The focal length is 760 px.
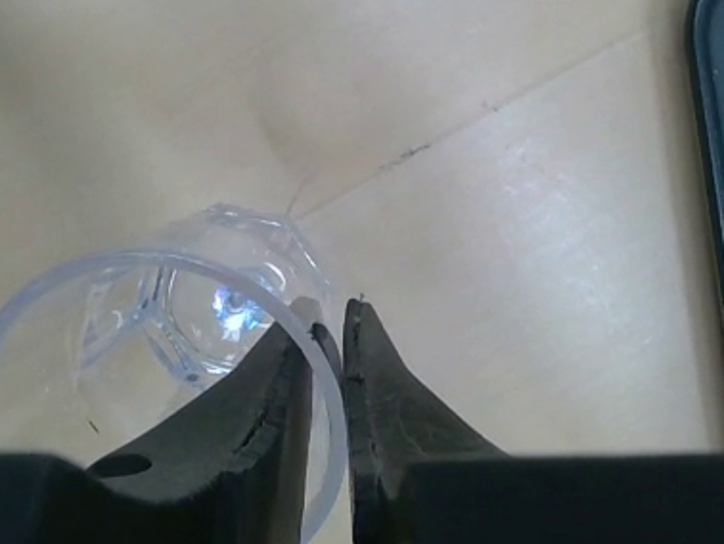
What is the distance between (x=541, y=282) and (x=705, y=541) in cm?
26.6

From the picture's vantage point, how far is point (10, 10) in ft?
0.870

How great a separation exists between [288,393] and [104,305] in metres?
0.217

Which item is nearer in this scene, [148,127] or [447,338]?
[148,127]

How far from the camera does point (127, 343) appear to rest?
0.983 feet

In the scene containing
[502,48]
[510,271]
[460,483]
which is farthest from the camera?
[510,271]

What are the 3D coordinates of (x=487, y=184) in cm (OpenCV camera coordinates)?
(4.7, -3.3, 28.2)

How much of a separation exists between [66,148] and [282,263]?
92 millimetres

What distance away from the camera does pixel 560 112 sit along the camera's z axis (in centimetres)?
27.3

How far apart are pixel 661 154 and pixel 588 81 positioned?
0.128ft

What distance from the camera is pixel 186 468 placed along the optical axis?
7.4cm

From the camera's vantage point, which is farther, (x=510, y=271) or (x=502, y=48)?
(x=510, y=271)

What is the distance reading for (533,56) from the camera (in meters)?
0.267

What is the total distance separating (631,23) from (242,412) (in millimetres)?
229

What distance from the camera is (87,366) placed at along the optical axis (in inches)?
11.86

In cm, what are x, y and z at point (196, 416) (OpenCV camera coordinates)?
(-2.0, 1.7, 9.1)

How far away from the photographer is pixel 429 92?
0.893 feet

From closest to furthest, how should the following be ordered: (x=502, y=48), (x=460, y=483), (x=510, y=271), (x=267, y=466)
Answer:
(x=460, y=483), (x=267, y=466), (x=502, y=48), (x=510, y=271)

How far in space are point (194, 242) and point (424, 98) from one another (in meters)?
0.102

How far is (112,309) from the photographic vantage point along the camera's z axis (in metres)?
0.297

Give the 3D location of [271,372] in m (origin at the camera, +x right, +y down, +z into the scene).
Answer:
(-0.013, 0.014, 0.106)

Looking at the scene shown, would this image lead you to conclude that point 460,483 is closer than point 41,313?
Yes

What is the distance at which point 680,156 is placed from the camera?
27.7 centimetres
